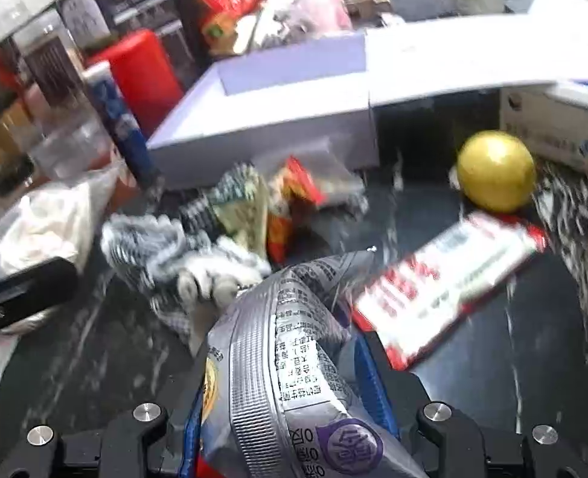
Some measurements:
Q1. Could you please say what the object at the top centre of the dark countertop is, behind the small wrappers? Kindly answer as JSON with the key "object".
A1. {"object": "open white box"}

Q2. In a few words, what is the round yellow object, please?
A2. A lemon or similar yellow fruit

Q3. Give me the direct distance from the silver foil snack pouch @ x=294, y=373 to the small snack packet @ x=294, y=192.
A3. That's roughly 7.4 inches.

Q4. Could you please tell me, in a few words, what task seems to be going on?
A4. Picking up a snack packet

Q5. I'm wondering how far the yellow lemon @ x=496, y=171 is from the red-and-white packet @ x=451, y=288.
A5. 3.3 inches

